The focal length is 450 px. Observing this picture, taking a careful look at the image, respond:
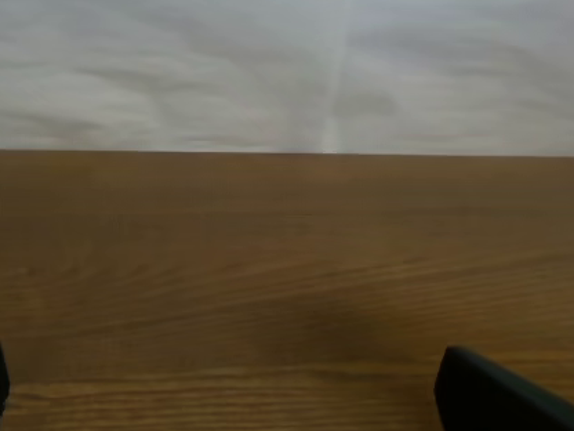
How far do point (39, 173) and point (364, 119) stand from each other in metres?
0.457

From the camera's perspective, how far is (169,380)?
0.294 metres

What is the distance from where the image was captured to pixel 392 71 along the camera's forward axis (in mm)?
650

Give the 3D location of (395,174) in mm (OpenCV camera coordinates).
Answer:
(147, -57, 651)

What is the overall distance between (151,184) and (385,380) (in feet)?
1.120

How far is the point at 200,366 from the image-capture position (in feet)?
1.014

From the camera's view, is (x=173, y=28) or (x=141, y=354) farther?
(x=173, y=28)

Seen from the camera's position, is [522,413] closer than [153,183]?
Yes

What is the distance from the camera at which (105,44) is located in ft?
1.732

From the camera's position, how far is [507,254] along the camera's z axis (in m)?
0.507

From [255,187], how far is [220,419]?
324 millimetres

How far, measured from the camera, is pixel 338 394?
1.019 ft

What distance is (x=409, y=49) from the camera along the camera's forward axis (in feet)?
2.097

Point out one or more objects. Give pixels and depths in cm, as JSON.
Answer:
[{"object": "tabletop", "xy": [226, 263], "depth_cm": 41.7}]

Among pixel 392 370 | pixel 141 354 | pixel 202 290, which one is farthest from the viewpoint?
pixel 202 290

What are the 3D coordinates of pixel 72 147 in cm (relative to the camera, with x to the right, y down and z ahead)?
(-29.7, -9.5, 58.0)

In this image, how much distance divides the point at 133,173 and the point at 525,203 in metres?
0.503

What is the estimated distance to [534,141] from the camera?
30.58 inches
